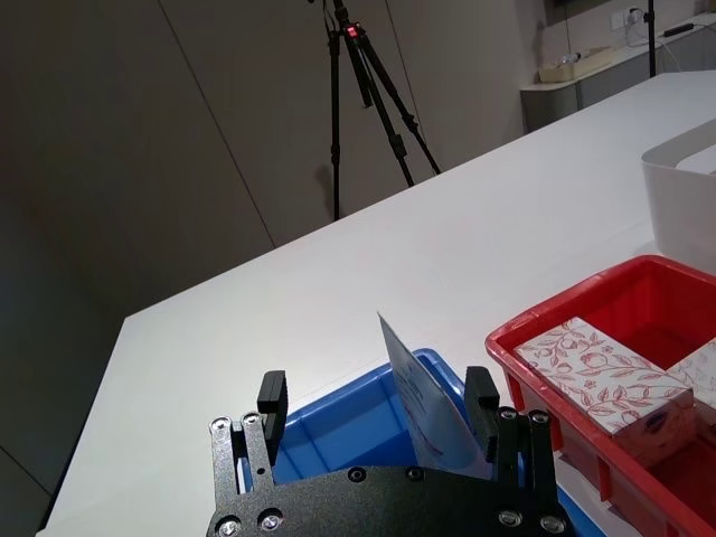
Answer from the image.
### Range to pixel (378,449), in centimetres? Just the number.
39.9

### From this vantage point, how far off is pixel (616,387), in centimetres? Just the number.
30.0

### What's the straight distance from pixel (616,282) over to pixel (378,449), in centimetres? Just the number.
27.0

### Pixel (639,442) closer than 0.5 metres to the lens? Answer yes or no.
Yes.

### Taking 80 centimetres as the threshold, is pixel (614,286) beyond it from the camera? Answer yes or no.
No.

